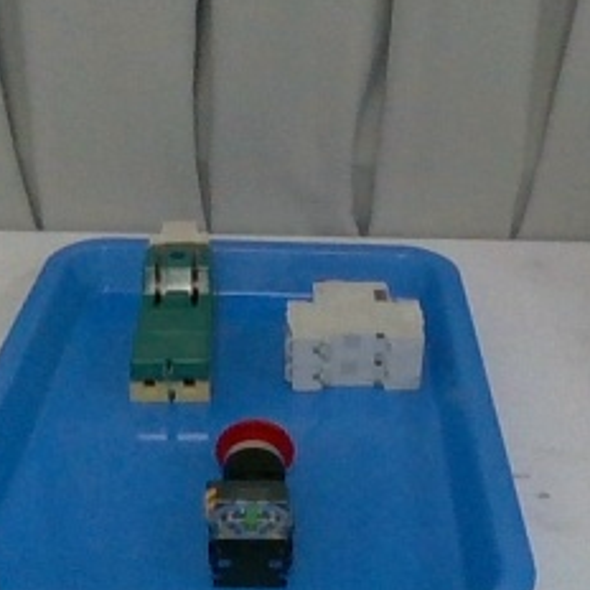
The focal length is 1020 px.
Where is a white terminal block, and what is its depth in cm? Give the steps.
Pixel: (349, 339)
Edges: (286, 335), (423, 335)
Apparent span = 423 - 286 = 137 px
Physical span: about 7.6 cm
Depth = focal length * physical span / apparent span = 1020 * 7.6 / 137 = 56.6 cm
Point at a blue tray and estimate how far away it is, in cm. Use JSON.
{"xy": [77, 481], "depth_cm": 51.5}
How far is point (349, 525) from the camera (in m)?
0.49
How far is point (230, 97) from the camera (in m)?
0.69
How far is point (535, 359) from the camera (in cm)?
62.4
